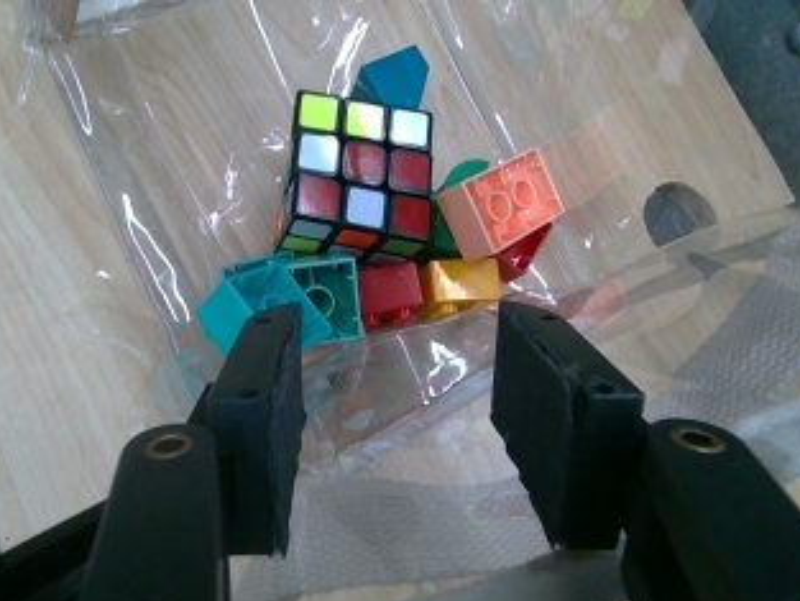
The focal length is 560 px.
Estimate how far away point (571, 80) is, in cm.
31.7
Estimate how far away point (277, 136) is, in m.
0.27
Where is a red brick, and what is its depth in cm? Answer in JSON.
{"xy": [392, 292], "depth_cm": 23.5}
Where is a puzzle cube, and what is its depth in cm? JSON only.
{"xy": [356, 175], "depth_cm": 21.3}
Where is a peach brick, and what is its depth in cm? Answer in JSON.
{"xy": [504, 198], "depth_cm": 23.9}
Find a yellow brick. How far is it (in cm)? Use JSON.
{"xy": [461, 282], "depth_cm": 24.3}
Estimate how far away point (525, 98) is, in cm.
30.8
